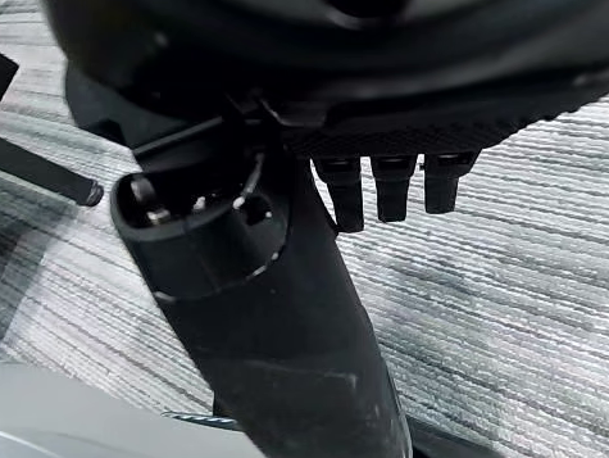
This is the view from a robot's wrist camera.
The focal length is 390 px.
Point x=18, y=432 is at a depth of 9.9 centimetres.
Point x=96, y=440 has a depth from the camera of 10.9 centimetres.
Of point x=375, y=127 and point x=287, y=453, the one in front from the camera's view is point x=375, y=127.
